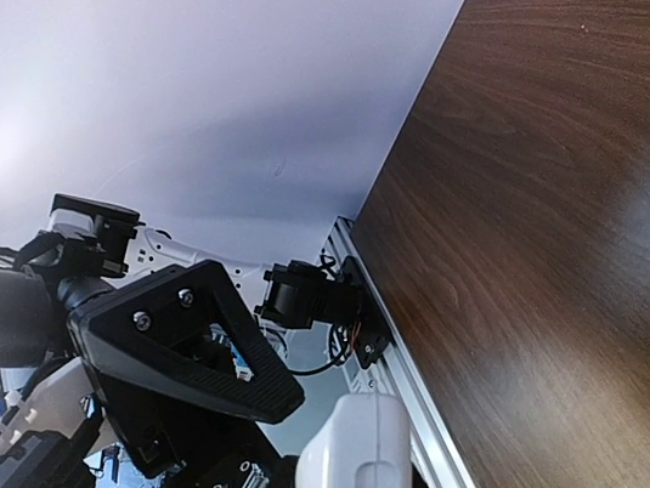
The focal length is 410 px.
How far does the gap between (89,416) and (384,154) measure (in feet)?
2.124

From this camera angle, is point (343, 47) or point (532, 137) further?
point (343, 47)

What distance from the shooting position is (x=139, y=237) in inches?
19.47

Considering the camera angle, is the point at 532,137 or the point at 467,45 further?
the point at 467,45

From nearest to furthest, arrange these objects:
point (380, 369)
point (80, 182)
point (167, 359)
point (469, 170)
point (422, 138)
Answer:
point (167, 359) → point (469, 170) → point (380, 369) → point (422, 138) → point (80, 182)

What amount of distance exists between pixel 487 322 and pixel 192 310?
0.303 m

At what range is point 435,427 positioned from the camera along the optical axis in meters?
0.390

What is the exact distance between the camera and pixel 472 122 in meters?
0.470

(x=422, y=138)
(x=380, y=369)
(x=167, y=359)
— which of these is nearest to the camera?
(x=167, y=359)

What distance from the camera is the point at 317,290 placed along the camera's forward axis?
0.546 m

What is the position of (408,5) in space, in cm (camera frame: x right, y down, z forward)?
(13.1, -38.4, 57.8)

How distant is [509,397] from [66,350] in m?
0.339

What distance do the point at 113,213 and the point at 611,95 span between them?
1.853 feet

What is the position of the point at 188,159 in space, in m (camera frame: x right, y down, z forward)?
(-0.226, -0.141, 0.653)

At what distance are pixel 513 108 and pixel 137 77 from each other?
0.536 m

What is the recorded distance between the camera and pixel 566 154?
325mm

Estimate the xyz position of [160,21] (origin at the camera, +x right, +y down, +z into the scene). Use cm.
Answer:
(-25.0, -33.7, 53.0)

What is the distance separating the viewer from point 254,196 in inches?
28.00

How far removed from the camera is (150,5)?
51.4 cm

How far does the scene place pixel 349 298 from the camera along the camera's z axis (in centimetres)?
57.8

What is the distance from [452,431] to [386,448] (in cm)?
35.9

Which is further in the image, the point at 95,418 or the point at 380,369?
the point at 380,369

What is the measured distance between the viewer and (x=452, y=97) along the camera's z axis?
1.716ft
